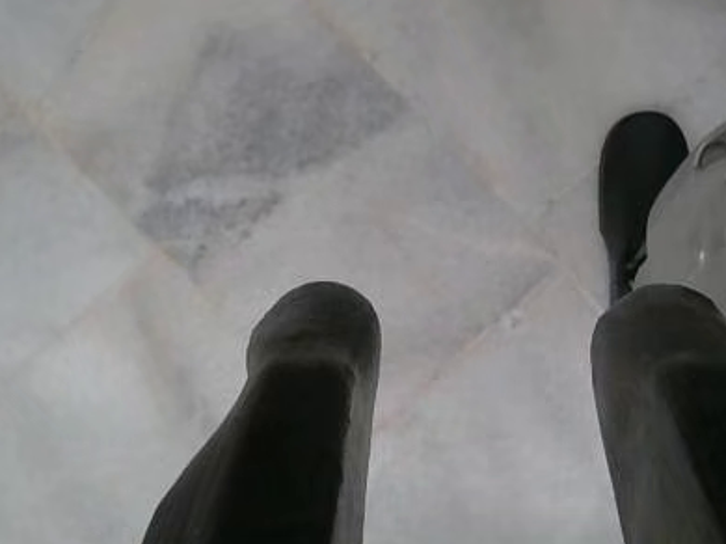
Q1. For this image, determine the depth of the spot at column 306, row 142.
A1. 62 cm.

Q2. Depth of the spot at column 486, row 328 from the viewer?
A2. 61 cm.

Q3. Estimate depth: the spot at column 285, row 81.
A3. 62 cm.

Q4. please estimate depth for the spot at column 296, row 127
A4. 62 cm.

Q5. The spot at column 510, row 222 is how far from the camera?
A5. 60 cm.

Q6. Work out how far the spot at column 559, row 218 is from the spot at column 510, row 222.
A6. 4 cm.

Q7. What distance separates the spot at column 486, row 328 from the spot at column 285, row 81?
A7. 26 cm.

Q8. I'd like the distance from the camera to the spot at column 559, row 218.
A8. 59 cm.

